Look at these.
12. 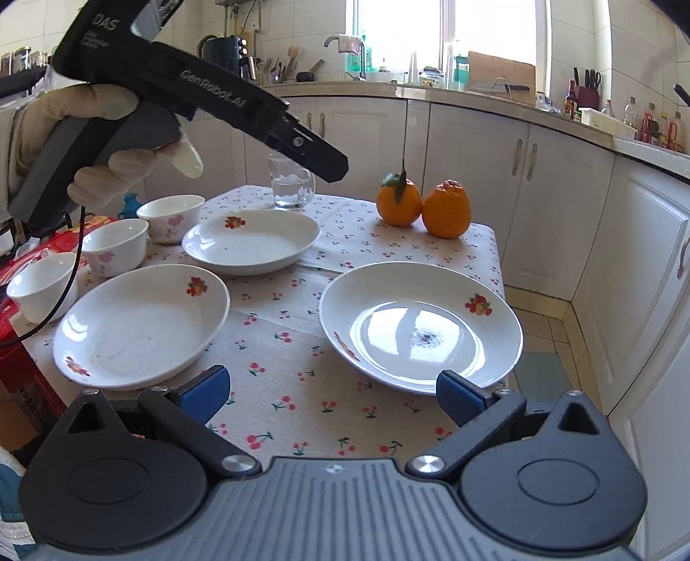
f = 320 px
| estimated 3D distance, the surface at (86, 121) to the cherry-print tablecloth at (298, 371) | 22.7 cm |
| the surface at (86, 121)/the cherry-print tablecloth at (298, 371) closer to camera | the surface at (86, 121) |
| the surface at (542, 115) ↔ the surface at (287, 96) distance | 100.0 cm |
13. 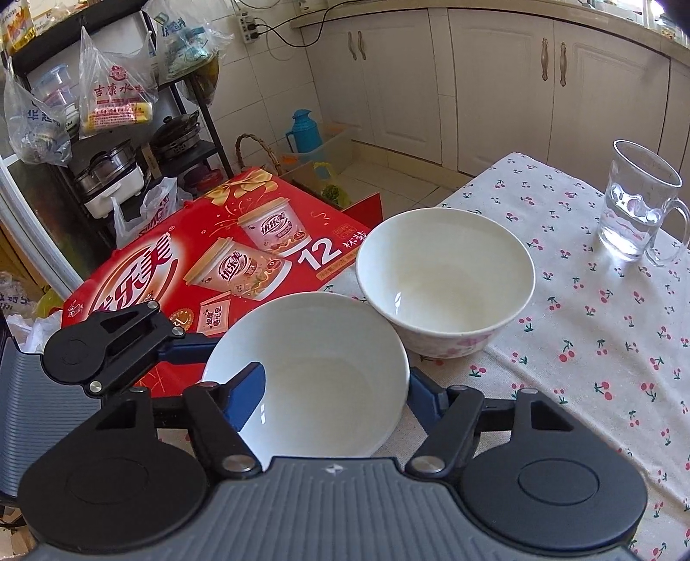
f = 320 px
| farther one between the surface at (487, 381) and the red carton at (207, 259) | the red carton at (207, 259) |
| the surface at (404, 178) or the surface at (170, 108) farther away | the surface at (404, 178) |
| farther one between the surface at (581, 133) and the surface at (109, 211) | the surface at (109, 211) |
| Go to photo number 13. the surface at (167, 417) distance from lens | 8.0 cm |
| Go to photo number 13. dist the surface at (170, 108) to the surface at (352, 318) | 144.2 cm |
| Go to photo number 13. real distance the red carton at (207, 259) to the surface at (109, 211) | 80.9 cm |
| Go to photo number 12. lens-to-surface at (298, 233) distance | 44.2 cm |
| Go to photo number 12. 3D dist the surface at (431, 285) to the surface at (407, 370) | 12.0 cm |
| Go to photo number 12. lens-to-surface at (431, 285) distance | 33.3 cm |
